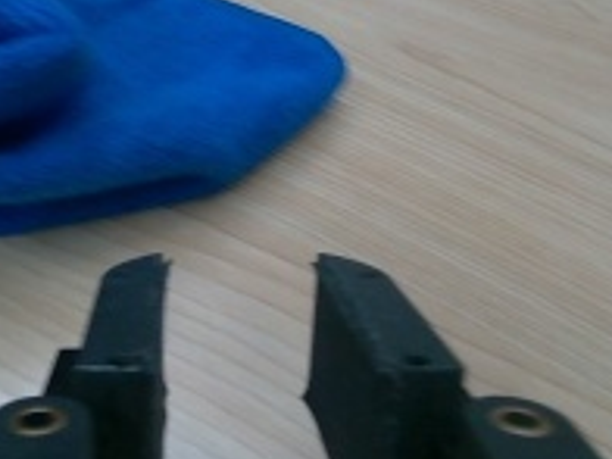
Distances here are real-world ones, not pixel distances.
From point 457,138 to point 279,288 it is 8 cm.
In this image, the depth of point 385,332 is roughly 8 cm.
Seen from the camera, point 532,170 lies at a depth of 21 cm.
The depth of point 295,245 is 18 cm.
